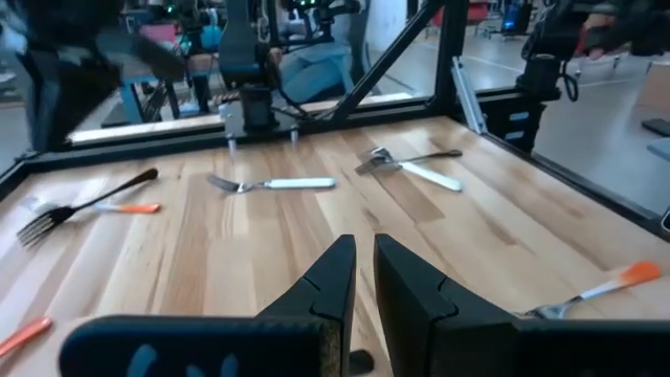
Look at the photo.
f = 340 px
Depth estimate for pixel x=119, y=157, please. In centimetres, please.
About 55.6 cm
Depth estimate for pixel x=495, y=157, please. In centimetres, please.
About 51.4 cm
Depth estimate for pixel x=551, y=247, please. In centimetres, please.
About 33.9 cm
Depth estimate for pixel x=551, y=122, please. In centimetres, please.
About 296.7 cm
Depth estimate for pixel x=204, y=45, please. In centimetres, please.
About 149.5 cm
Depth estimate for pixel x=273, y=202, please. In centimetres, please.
About 43.1 cm
